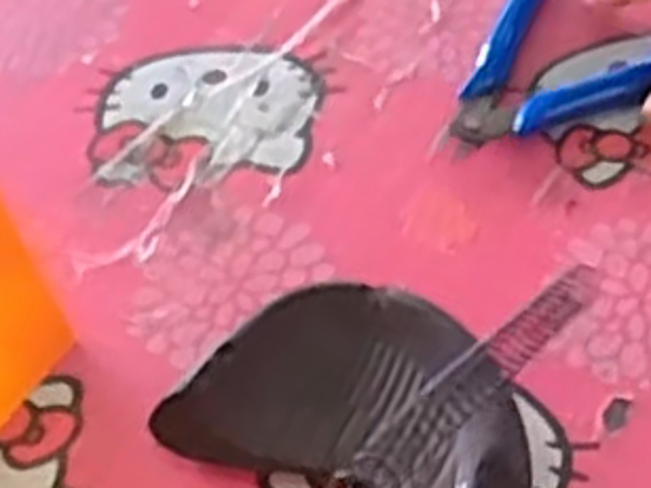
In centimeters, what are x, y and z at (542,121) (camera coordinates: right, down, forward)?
(7.7, -4.4, 47.5)

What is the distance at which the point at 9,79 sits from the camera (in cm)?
51.9

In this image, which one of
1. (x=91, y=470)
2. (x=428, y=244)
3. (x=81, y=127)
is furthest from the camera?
(x=81, y=127)

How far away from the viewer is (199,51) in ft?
1.705

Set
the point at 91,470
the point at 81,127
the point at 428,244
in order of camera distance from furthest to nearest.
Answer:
1. the point at 81,127
2. the point at 428,244
3. the point at 91,470

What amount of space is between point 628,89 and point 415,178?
0.285 feet

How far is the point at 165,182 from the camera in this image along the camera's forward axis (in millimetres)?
479

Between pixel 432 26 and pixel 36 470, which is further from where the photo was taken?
pixel 432 26

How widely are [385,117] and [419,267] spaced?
2.82 inches

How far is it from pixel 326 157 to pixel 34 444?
143 mm

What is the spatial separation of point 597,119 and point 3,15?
0.239m

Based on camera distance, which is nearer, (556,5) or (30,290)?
(30,290)

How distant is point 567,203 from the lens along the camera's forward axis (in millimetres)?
459

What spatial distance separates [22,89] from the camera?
1.695 ft

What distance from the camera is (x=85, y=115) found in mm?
504

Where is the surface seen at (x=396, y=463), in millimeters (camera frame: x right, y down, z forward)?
(20, 61, 379)

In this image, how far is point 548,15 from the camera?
534 mm

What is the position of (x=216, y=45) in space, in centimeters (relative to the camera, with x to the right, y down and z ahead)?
(-4.2, -7.7, 52.6)

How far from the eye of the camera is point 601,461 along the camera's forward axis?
393 millimetres

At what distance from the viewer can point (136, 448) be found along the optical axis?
0.403 metres

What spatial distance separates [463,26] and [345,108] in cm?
6.5

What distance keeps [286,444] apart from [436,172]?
0.126m

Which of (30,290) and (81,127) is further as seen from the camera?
(81,127)
